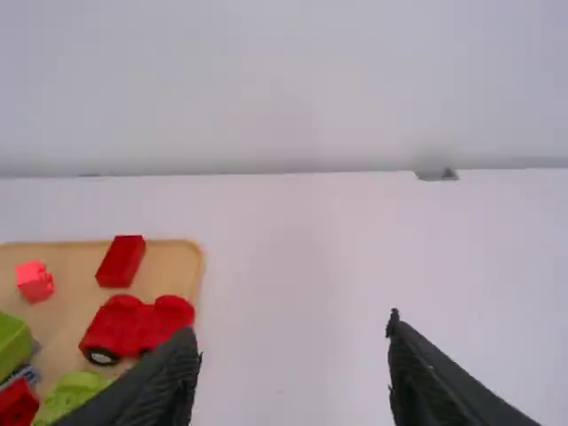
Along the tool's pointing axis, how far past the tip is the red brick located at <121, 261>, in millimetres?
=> 251 mm.
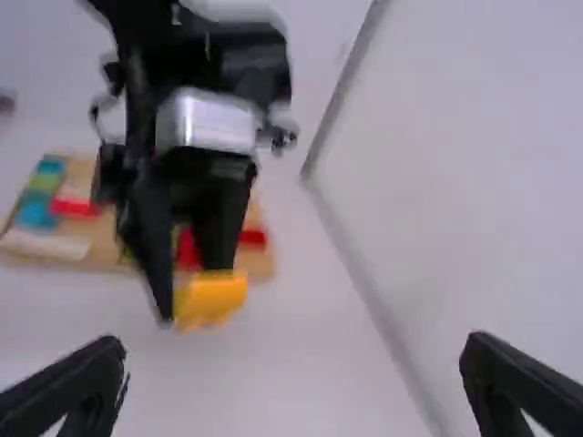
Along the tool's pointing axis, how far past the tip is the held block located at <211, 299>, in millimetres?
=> 73 mm.
